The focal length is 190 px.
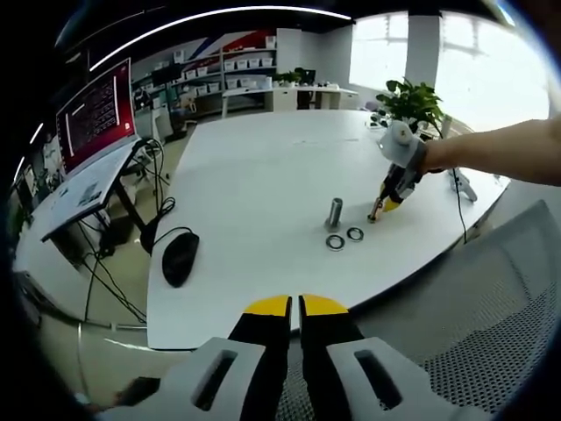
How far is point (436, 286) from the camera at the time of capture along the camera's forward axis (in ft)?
0.841

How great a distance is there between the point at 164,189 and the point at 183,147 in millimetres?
1295

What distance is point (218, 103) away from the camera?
13.129 feet

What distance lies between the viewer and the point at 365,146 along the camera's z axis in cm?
67.7

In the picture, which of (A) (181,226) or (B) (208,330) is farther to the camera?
(A) (181,226)

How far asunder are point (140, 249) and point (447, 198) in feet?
6.705

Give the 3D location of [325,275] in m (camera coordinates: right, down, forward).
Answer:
(0.055, 0.102, 0.289)

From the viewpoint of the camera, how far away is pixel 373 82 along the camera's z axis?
8.833 ft

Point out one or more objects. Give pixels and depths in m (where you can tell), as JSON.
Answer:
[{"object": "monitor", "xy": [95, 113]}, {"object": "potted plant", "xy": [412, 101], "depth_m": 0.715}, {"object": "stud", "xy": [335, 213], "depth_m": 0.334}]

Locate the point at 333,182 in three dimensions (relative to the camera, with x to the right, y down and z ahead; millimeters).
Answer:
(109, -81, 478)

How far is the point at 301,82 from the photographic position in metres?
3.013

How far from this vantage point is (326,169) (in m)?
0.526

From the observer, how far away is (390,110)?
2.686ft

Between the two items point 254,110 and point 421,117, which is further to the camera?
point 254,110

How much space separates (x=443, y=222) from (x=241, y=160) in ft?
2.083

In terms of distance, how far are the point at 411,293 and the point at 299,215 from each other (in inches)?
10.82

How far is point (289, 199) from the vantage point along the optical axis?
42.8 cm

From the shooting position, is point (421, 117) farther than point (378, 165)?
Yes
